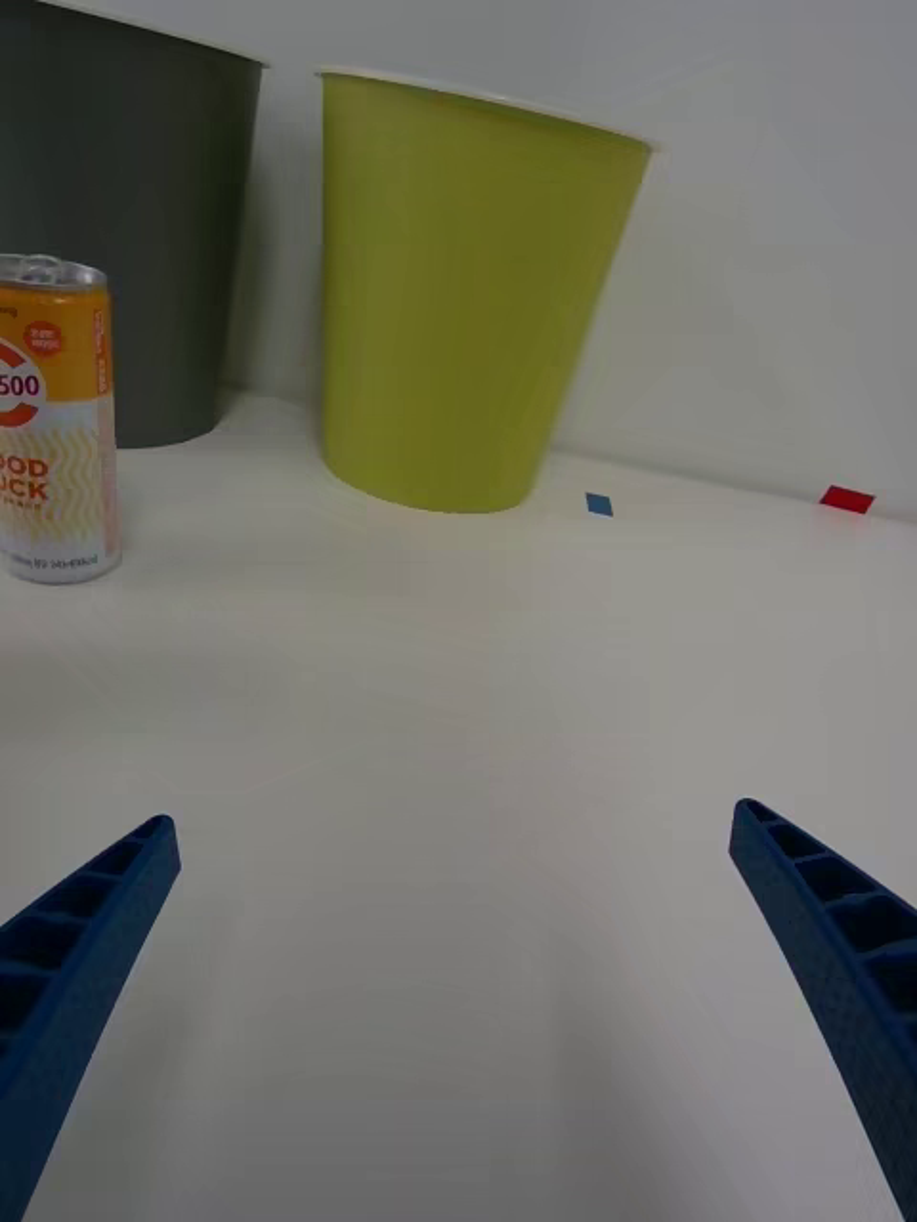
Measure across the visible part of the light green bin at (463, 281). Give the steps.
Physical size ≈ 22.6 cm
Edges: (400, 501), (489, 102)
Apparent size = sqrt((489 - 400)^2 + (501 - 102)^2) = 409 px
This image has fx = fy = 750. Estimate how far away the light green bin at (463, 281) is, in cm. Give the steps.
Depth = focal length * physical size / apparent size = 750 * 22.6 / 409 = 41.4 cm
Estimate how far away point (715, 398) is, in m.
0.624
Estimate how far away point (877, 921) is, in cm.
11.2
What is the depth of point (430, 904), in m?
0.240
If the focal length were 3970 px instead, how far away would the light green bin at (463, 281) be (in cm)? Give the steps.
Depth = focal length * physical size / apparent size = 3970 * 22.6 / 409 = 219.4 cm
